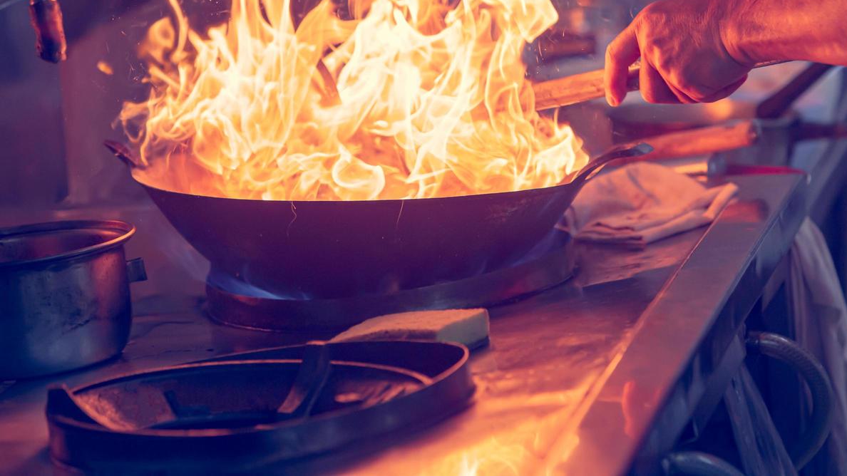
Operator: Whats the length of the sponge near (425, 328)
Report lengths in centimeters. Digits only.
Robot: 11.8
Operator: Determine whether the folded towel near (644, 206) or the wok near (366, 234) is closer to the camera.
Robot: wok
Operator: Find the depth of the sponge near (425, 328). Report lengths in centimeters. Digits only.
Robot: 111.3
